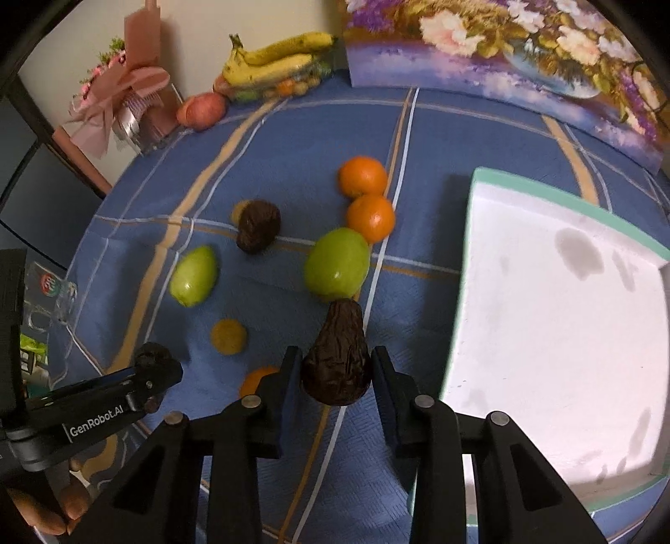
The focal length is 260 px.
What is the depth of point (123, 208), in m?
0.33
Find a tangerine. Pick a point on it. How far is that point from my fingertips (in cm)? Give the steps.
Where the fingertips would meet: at (336, 358), depth ≈ 12.9 cm
Tangerine: at (371, 216), depth ≈ 16.4 cm
Ahead = object depth - fingertip depth = 16.4 - 12.9 = 3.5 cm
Right of the fingertips ≈ 2.4 cm
Down from the fingertips ≈ -8.4 cm
Distance = √(ahead² + right² + down²) = √(3.5² + 2.4² + (-8.4)²) = 9.4 cm
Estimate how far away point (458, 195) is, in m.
0.18
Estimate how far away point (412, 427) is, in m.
0.07
